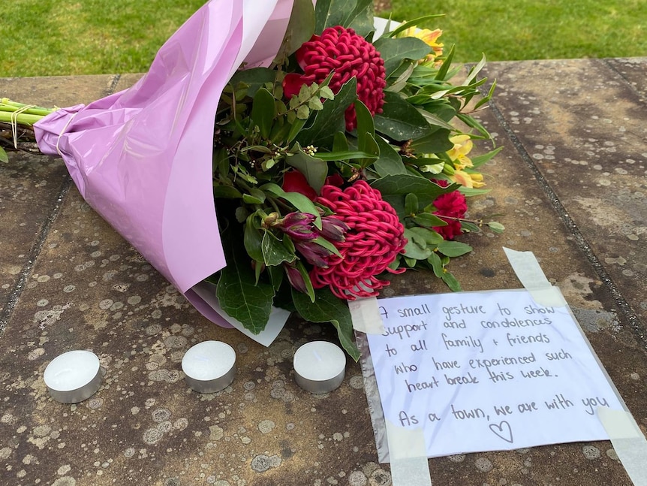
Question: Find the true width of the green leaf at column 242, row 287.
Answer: 38 mm.

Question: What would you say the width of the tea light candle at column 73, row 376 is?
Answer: 39 mm.

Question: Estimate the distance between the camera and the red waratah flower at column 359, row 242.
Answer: 573 mm.

